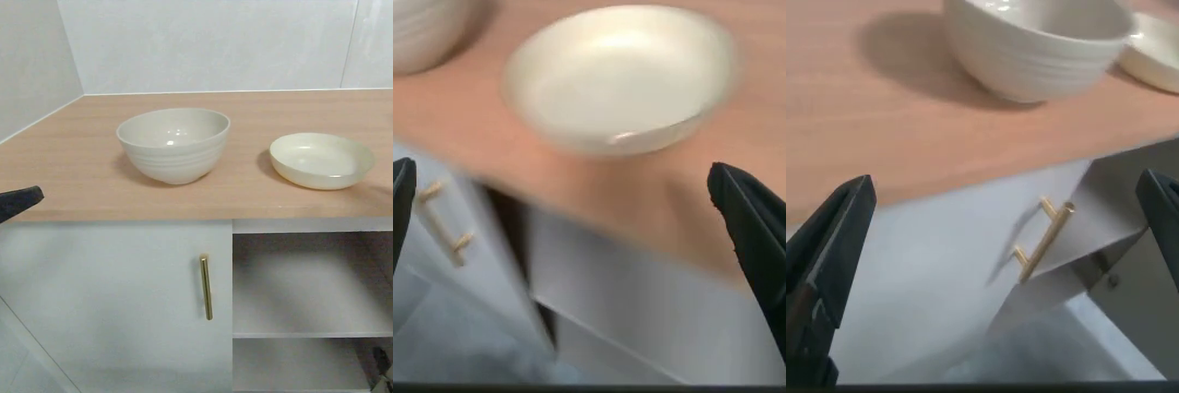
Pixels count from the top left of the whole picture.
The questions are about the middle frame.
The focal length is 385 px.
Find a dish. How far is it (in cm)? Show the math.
Pixel: (620, 77)
Endpoints: (506, 80), (731, 80)
Size in the image = 731 − 506 = 225 px
Real size ≈ 14.4 cm
Depth = focal length × real size ÷ size in the image = 385 × 14.4 ÷ 225 = 24.6 cm
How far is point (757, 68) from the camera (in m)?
0.263
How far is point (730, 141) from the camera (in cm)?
21.5
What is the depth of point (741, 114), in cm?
23.1
